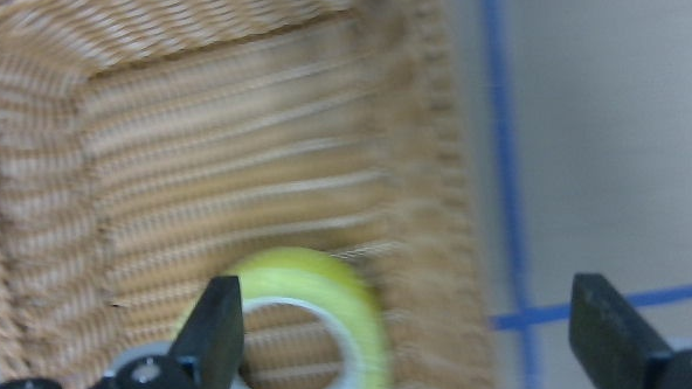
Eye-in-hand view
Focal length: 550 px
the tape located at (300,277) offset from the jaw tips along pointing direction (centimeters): 12.7
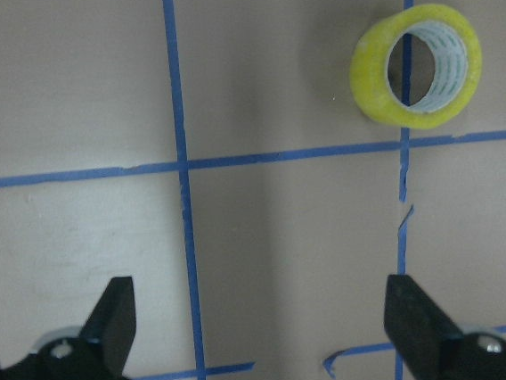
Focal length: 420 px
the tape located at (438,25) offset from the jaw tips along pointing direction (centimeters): 26.4
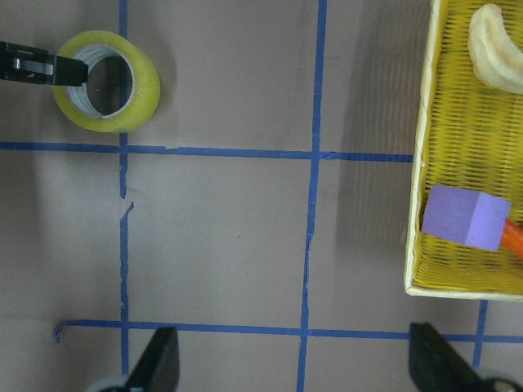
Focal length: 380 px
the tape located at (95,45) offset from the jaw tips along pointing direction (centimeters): 28.1
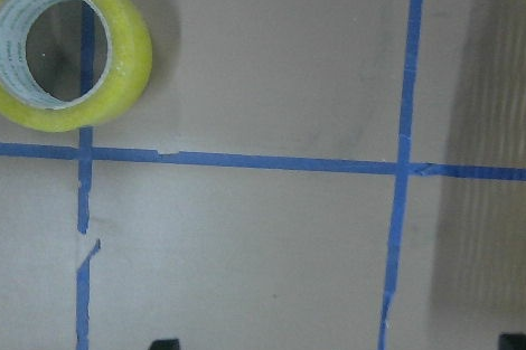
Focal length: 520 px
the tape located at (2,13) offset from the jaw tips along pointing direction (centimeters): 19.3
